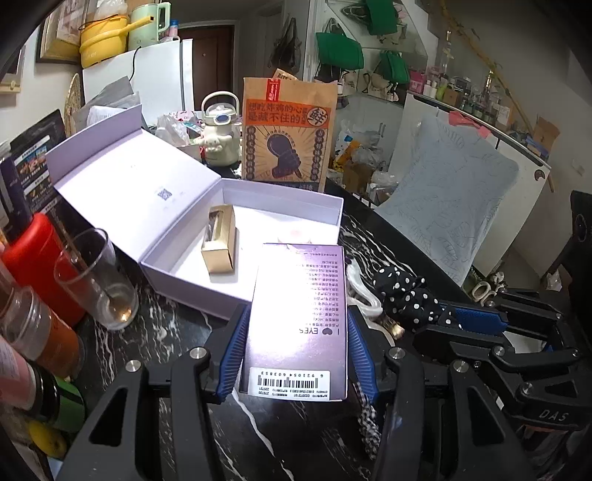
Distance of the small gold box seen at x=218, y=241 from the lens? About 0.276 m from the camera.
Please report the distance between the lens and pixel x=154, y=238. Depth: 0.253 m.
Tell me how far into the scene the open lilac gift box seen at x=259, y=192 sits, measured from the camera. Roughly 0.383 m.
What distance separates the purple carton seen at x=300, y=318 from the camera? Around 0.110 m.
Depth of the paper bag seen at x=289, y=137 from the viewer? About 0.343 m from the camera.
